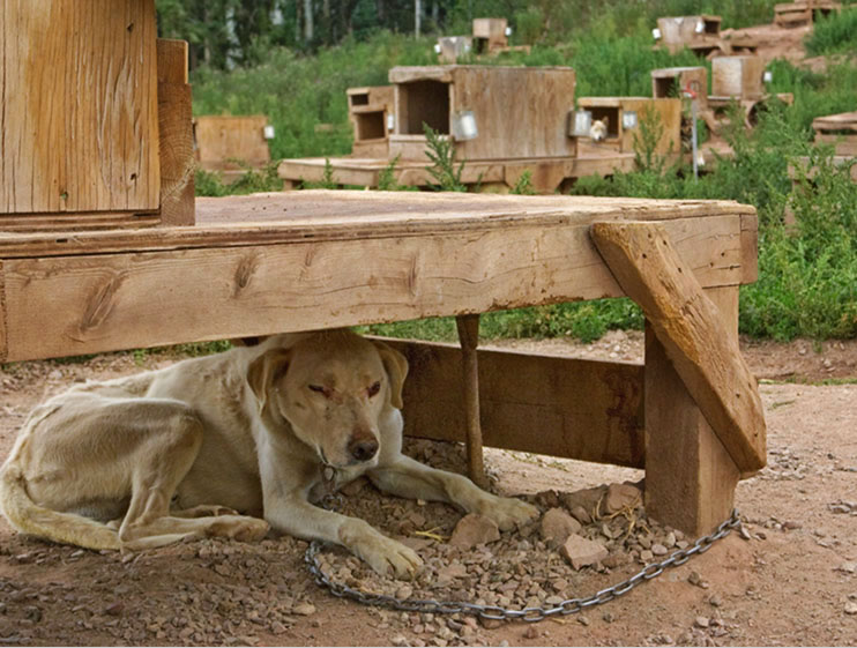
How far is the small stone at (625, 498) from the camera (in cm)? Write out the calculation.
Endpoints: (604, 499), (642, 499)
Actual size ≈ 13.5 cm
Apparent size = 642 − 604 = 38 px
Focal length ≈ 1160 px
Depth = focal length × actual size / apparent size = 1160 × 13.5 / 38 = 412.1 cm
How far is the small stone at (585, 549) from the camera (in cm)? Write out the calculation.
Endpoints: (562, 551), (607, 551)
Actual size ≈ 15.1 cm
Apparent size = 607 − 562 = 45 px
Depth = focal length × actual size / apparent size = 1160 × 15.1 / 45 = 389.2 cm
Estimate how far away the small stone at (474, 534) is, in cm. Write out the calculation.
Endpoints: (449, 543), (498, 529)
Actual size ≈ 17.9 cm
Apparent size = √((498 − 449)² + (543 − 529)²) = 51 px
Depth = focal length × actual size / apparent size = 1160 × 17.9 / 51 = 407.1 cm
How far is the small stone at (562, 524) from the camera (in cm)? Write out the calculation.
Endpoints: (543, 540), (573, 517)
Actual size ≈ 13.0 cm
Apparent size = √((573 − 543)² + (540 − 517)²) = 38 px
Depth = focal length × actual size / apparent size = 1160 × 13.0 / 38 = 396.8 cm
